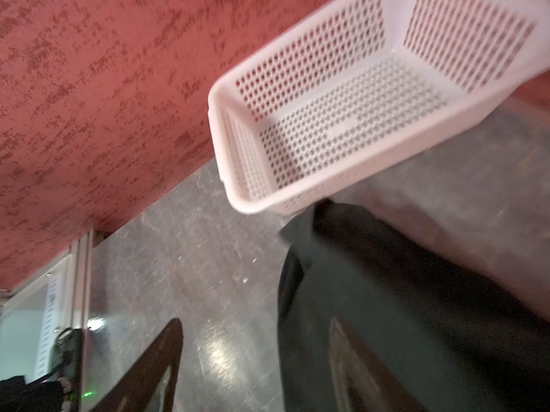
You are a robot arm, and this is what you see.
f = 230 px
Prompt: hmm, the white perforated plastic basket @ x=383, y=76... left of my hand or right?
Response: right

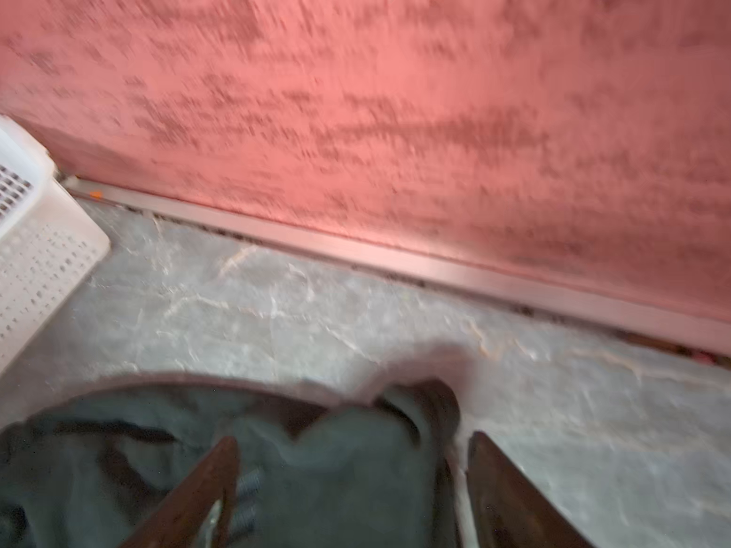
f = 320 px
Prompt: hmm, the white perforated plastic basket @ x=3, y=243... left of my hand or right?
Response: left

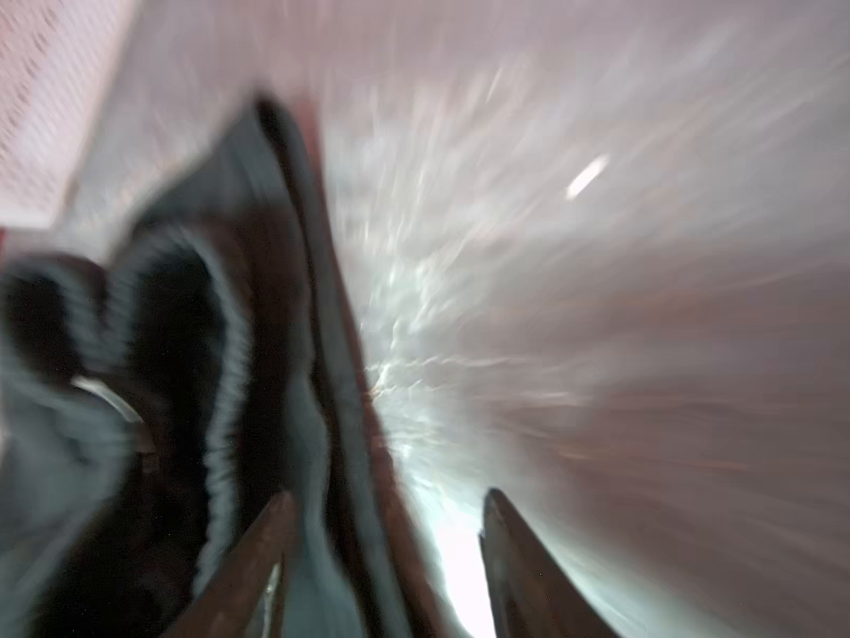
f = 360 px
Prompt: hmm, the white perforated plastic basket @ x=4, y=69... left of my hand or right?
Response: left

